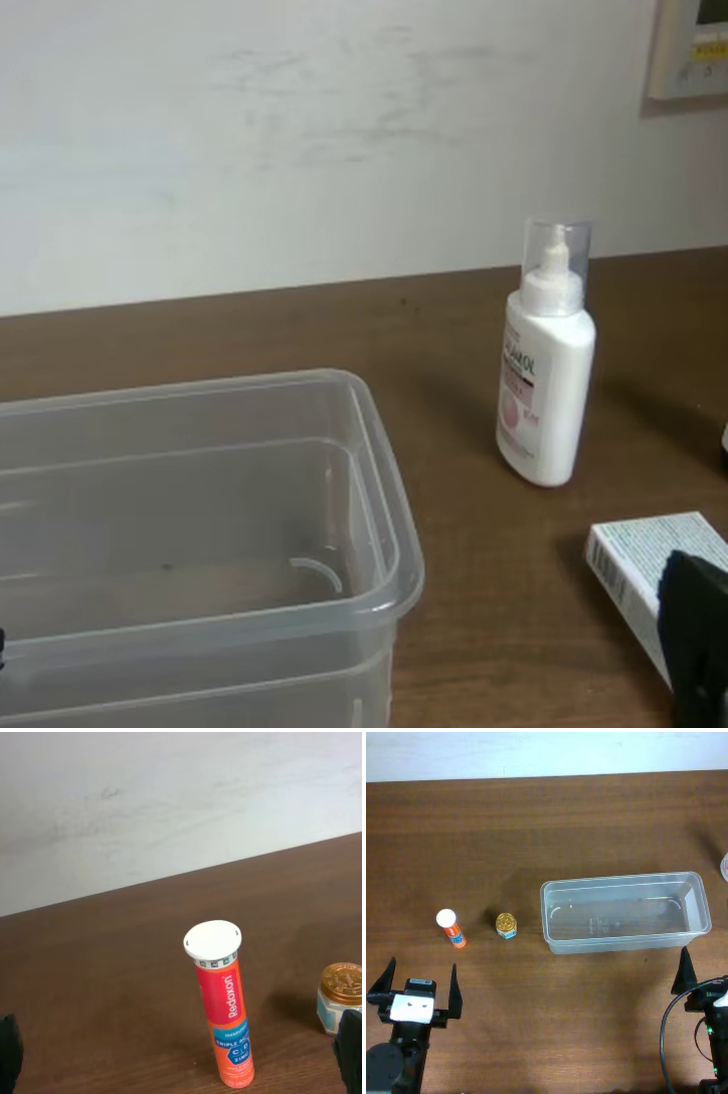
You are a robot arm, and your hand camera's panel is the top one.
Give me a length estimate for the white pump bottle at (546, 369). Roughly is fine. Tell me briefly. The real-world length of the white pump bottle at (546, 369) comes to approximately 0.14 meters.
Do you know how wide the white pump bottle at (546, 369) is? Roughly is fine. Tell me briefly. The physical width of the white pump bottle at (546, 369) comes out to 0.04 meters.
